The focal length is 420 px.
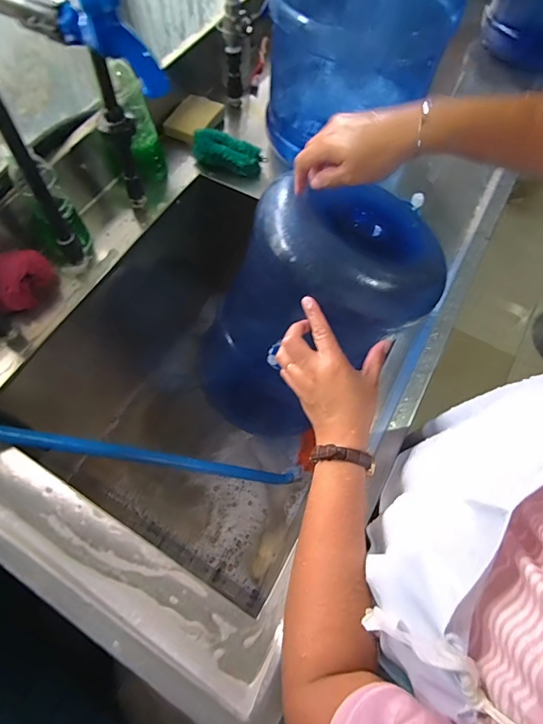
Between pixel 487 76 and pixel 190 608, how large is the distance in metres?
1.167

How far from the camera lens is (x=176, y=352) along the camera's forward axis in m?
0.958

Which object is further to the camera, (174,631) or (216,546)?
(216,546)

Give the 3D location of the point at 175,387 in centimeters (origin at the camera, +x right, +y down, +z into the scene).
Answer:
(-22.4, 5.8, 95.1)

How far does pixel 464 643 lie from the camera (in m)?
0.209

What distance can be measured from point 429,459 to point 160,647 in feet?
1.055

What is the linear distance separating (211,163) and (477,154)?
476mm

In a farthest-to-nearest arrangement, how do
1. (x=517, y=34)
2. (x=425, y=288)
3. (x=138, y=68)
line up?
(x=517, y=34)
(x=425, y=288)
(x=138, y=68)

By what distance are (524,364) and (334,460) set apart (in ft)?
4.517

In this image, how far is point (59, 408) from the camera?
0.793 metres

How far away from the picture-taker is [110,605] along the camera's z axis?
1.410 feet

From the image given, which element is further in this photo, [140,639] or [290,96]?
[290,96]

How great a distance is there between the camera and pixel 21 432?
19.77 inches

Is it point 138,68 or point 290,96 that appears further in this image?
point 290,96

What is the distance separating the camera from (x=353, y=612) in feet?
1.119

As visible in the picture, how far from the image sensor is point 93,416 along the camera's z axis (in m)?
0.838

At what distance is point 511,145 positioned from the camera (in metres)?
0.358

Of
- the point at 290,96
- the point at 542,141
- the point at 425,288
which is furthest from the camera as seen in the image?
the point at 290,96

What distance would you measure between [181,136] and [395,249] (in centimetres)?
46.5

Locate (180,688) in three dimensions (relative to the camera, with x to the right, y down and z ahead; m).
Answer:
(-0.089, 0.313, 0.404)

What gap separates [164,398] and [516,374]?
1.225m

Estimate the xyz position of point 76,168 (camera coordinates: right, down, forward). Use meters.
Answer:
(-0.332, -0.329, 0.680)

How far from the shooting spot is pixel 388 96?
69.9 cm
